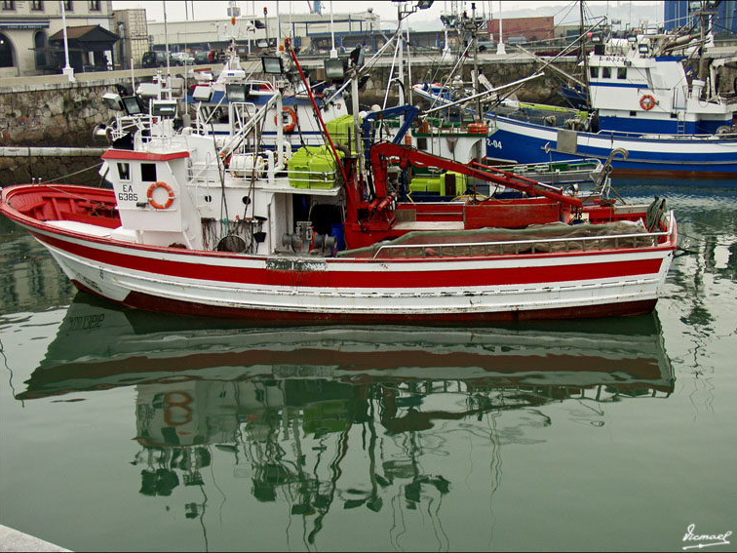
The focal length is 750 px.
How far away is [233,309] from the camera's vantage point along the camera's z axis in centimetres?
1194

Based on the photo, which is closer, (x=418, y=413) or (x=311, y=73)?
(x=418, y=413)

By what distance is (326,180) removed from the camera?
38.2ft

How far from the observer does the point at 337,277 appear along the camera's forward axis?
1148 cm

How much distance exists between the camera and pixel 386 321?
38.6 ft

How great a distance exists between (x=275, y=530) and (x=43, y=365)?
5565 millimetres

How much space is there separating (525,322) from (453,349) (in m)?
1.45

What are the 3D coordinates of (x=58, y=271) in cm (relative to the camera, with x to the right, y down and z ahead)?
(-634, -10, 1536)

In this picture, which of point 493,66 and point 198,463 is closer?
point 198,463

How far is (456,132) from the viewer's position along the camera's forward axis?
19609 mm

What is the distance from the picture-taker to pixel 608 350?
10.9 metres

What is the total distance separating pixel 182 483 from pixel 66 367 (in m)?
3.92

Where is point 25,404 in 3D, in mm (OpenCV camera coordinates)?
(-4399, 1640, 9664)

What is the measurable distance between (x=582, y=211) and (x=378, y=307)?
405 cm

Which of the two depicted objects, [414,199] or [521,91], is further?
[521,91]

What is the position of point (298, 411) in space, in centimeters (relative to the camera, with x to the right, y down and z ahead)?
(-88, 171, 955)

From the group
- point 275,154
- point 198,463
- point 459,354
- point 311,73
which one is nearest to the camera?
point 198,463

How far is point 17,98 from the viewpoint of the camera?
84.6 feet

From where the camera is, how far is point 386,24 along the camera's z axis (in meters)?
68.1

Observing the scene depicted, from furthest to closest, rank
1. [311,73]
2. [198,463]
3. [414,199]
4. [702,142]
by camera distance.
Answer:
[311,73] > [702,142] > [414,199] > [198,463]

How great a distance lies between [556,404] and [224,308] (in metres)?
5.40

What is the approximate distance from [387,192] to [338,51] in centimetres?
2045

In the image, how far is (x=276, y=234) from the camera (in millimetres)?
12297
